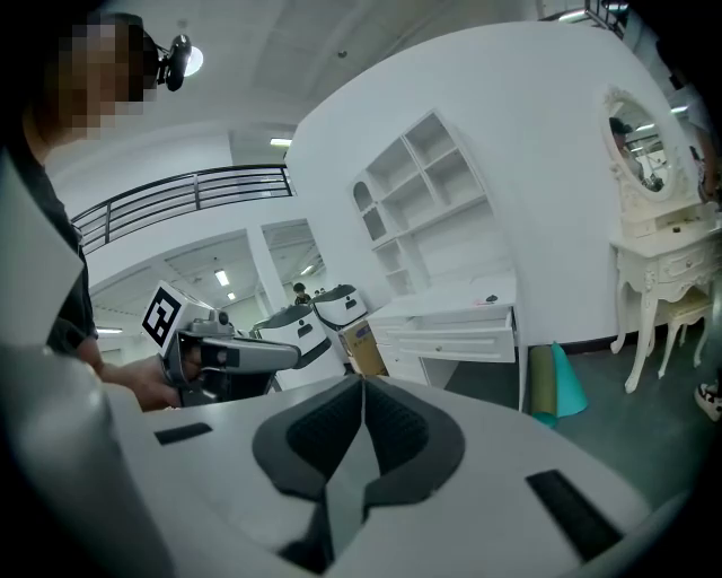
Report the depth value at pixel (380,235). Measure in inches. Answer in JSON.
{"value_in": 55.1}
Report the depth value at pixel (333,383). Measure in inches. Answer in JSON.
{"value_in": 3.8}
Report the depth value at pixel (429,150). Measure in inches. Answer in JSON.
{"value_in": 41.2}
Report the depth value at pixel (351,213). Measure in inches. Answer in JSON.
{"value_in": 74.5}
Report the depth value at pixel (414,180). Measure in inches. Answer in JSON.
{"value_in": 42.4}
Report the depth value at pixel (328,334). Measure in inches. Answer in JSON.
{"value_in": 73.8}
